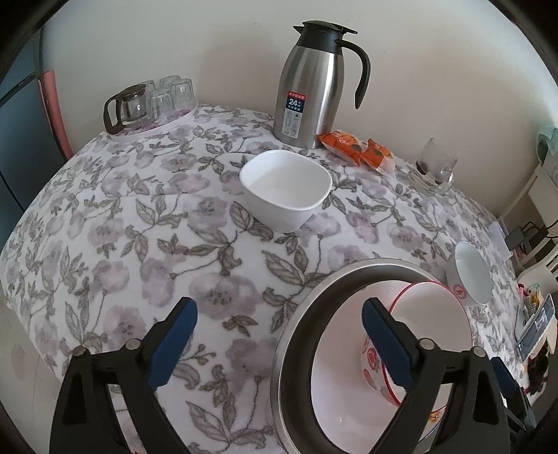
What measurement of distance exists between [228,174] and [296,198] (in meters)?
0.120

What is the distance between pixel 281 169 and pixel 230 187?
8.3 centimetres

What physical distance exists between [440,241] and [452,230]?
0.071 meters

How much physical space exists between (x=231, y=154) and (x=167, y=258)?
21.9 centimetres

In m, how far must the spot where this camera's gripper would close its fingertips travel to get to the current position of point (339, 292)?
0.073

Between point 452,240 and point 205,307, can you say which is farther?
point 452,240

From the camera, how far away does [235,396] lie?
0.165 meters

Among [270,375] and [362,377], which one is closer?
[362,377]

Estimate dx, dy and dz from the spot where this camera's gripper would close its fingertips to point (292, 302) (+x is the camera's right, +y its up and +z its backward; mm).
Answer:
(16, -34, -100)

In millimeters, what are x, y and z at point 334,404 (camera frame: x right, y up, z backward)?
(44, -130, -128)

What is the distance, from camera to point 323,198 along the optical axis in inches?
9.54

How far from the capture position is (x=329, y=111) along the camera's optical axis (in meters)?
0.356

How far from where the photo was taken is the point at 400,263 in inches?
7.84

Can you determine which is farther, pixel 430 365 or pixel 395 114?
pixel 395 114

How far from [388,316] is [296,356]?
85 mm

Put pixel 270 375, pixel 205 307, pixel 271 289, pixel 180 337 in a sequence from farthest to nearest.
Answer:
pixel 271 289 → pixel 205 307 → pixel 270 375 → pixel 180 337

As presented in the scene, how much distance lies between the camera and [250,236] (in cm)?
27.2

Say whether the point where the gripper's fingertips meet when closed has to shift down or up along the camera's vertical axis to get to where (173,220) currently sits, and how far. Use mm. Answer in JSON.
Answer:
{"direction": "up", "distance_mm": 62}

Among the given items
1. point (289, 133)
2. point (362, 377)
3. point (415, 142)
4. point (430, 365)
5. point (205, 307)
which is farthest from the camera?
point (415, 142)

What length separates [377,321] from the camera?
0.092 metres

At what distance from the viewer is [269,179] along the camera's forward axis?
1.018 feet

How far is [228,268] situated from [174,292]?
0.071 m

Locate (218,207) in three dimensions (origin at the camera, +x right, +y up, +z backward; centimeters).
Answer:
(-8.4, 4.6, -29.0)

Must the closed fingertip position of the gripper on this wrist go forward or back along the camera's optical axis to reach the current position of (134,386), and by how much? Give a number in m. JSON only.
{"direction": "back", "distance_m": 0.087}

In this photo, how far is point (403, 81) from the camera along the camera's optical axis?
1.111 feet

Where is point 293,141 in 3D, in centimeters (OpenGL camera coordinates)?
(3.2, 20.0, -40.2)

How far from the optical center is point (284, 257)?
0.860ft
